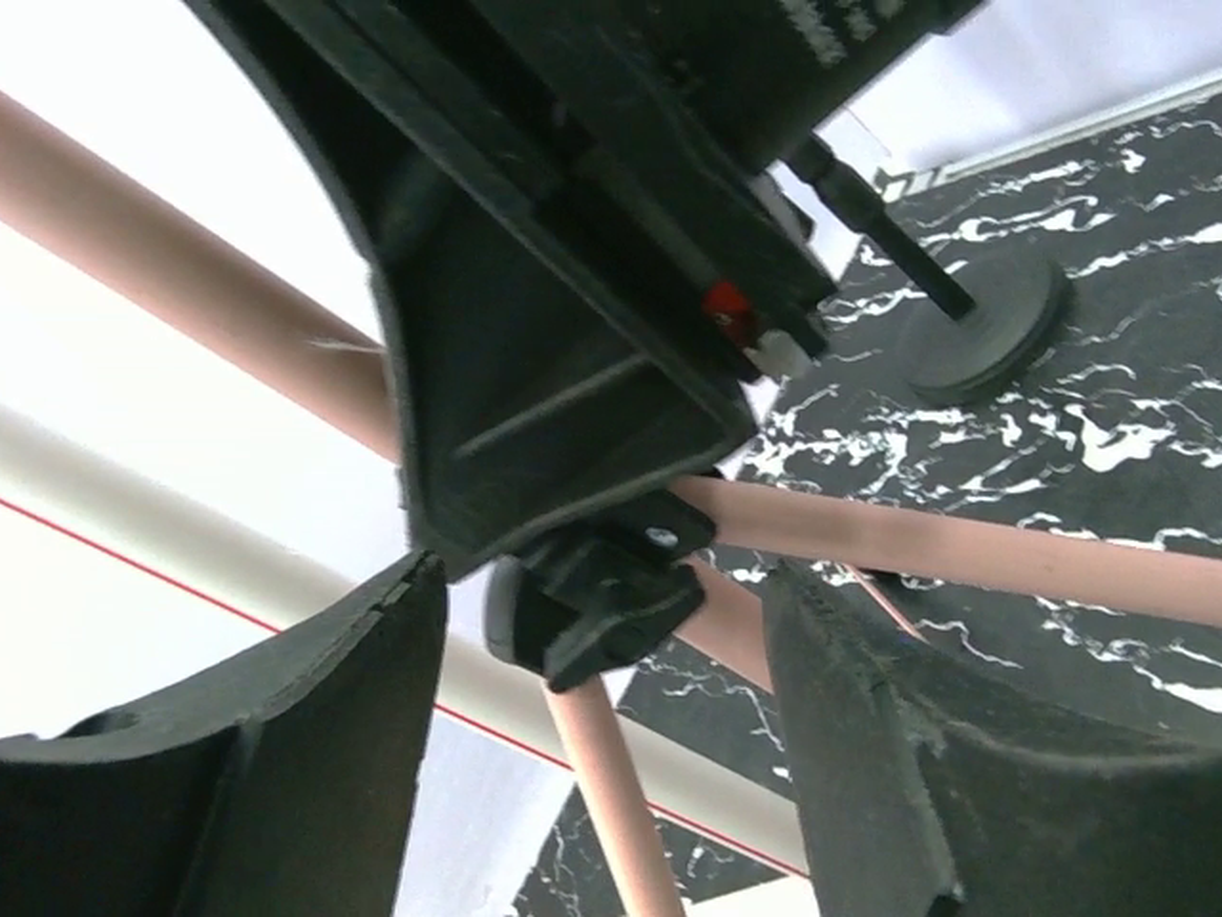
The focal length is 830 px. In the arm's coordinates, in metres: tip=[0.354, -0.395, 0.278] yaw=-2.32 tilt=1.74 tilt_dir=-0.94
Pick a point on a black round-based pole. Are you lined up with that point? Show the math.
Black round-based pole: at (972, 344)
Where the gripper would land if it went straight down: (655, 598)
Error right in the image ~ 0.049 m
Error up in the image ~ 0.327 m
Image right, in the arm's axes = (cos(yaw), sin(yaw)) = (cos(-2.32), sin(-2.32)) = (-0.681, -0.732)
Image up, in the arm's axes = (-sin(yaw), cos(yaw)) = (0.732, -0.681)
Move = error right * image right + error up * image up = 0.049 * (-0.681, -0.732) + 0.327 * (0.732, -0.681) = (0.206, -0.259) m
Goal = tip + move = (0.354, -0.395) + (0.206, -0.259) = (0.560, -0.654) m
Distance to move = sqrt(0.206**2 + (-0.259)**2) = 0.331 m
Lined up (within 0.02 m)? 0.331 >= 0.02, so no
